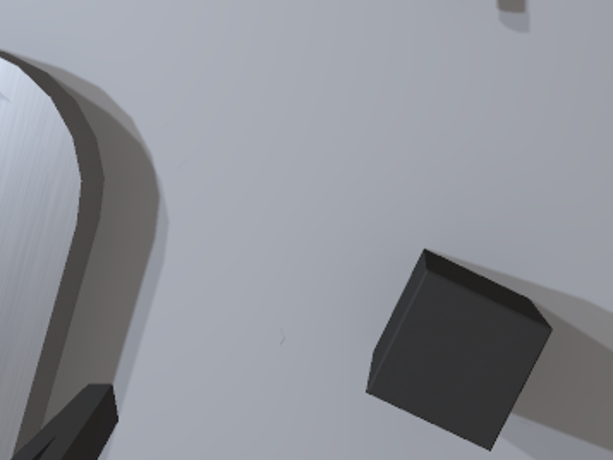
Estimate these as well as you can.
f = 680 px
the block at <457, 351> depth from viewpoint - 15.5 cm.
the point at <574, 33> depth from viewpoint - 17.2 cm.
the point at <267, 297> depth from viewpoint - 19.4 cm.
the point at <311, 380> depth from viewpoint - 19.5 cm.
the point at <170, 388> depth from viewpoint - 20.2 cm.
the point at <30, 198> depth from viewpoint - 19.7 cm.
